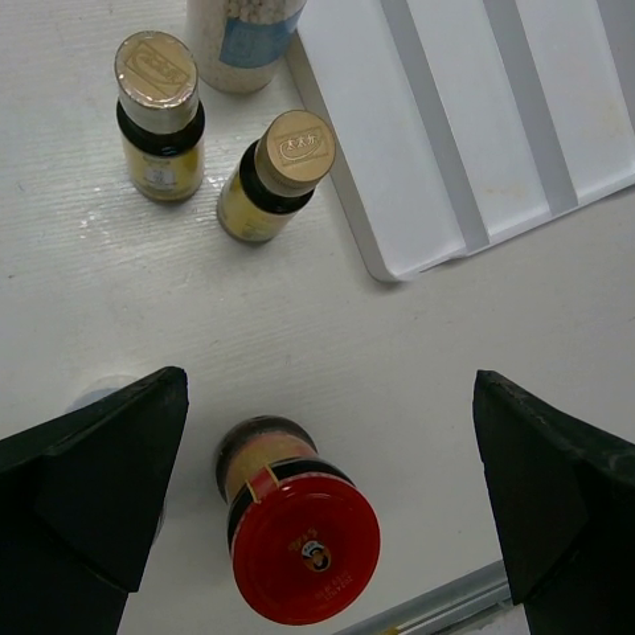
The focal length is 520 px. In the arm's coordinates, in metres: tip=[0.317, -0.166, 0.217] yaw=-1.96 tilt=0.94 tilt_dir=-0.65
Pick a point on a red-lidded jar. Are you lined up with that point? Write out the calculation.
Red-lidded jar: pixel (304, 529)
Where the gripper would land if lowered vertically: (236, 349)
Gap right in the image ~ 0.012 m
Gap up in the image ~ -0.072 m
Image right, in the arm's axes = (cos(yaw), sin(yaw)) = (cos(-1.96), sin(-1.96)) = (-0.379, -0.925)
Image up, in the arm's axes = (-sin(yaw), cos(yaw)) = (0.925, -0.379)
Move = gap right * image right + gap up * image up = 0.012 * (-0.379, -0.925) + (-0.072) * (0.925, -0.379) = (-0.071, 0.016) m
Goal = tip + move = (0.317, -0.166) + (-0.071, 0.016) = (0.246, -0.150) m
Length of the move = sqrt((-0.071)**2 + 0.016**2) = 0.073 m
Lined up (within 0.02 m)? 0.073 >= 0.02, so no
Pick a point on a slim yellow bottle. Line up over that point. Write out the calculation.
Slim yellow bottle: pixel (271, 184)
Where the gripper would land if lowered vertically: (236, 349)
Gap right in the image ~ -0.004 m
Gap up in the image ~ 0.073 m
Image right, in the arm's axes = (cos(yaw), sin(yaw)) = (cos(-1.96), sin(-1.96)) = (-0.379, -0.925)
Image up, in the arm's axes = (-sin(yaw), cos(yaw)) = (0.925, -0.379)
Move = gap right * image right + gap up * image up = -0.004 * (-0.379, -0.925) + 0.073 * (0.925, -0.379) = (0.069, -0.024) m
Goal = tip + move = (0.317, -0.166) + (0.069, -0.024) = (0.386, -0.190) m
Length of the move = sqrt(0.069**2 + (-0.024)**2) = 0.073 m
Lined up already (within 0.02 m)? 0.073 >= 0.02, so no
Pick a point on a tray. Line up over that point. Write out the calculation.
Tray: pixel (486, 118)
Where the gripper would land if lowered vertically: (236, 349)
Gap right in the image ~ 0.180 m
Gap up in the image ~ 0.171 m
Image right, in the arm's axes = (cos(yaw), sin(yaw)) = (cos(-1.96), sin(-1.96)) = (-0.379, -0.925)
Image up, in the arm's axes = (-sin(yaw), cos(yaw)) = (0.925, -0.379)
Move = gap right * image right + gap up * image up = 0.180 * (-0.379, -0.925) + 0.171 * (0.925, -0.379) = (0.090, -0.231) m
Goal = tip + move = (0.317, -0.166) + (0.090, -0.231) = (0.407, -0.397) m
Length of the move = sqrt(0.090**2 + (-0.231)**2) = 0.248 m
Lined up already (within 0.02 m)? 0.248 >= 0.02, so no
